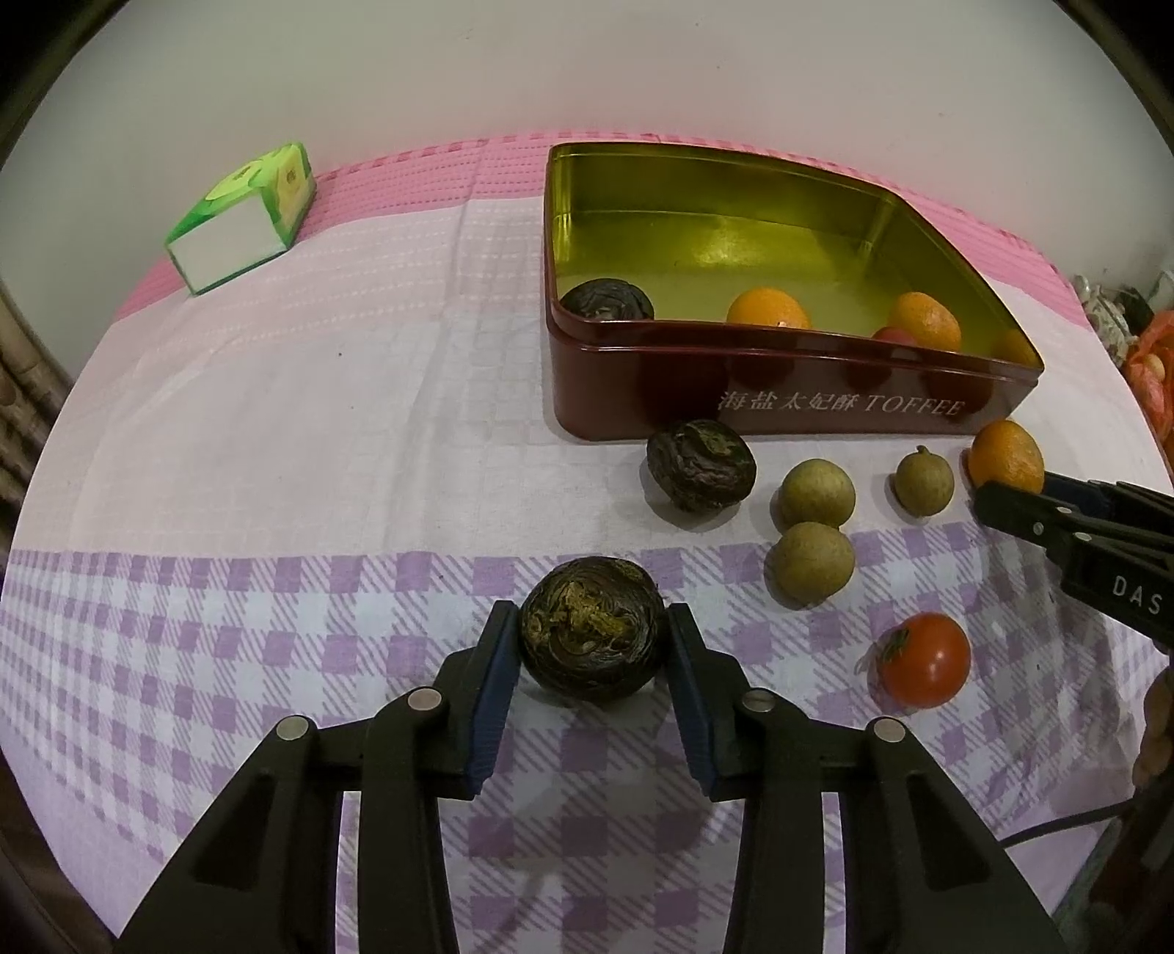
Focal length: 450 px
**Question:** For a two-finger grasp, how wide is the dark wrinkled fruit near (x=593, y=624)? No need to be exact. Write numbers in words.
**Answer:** four centimetres

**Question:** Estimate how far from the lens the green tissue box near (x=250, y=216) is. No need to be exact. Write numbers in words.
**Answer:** twenty centimetres

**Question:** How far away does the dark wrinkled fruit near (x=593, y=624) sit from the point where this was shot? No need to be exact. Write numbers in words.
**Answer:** ten centimetres

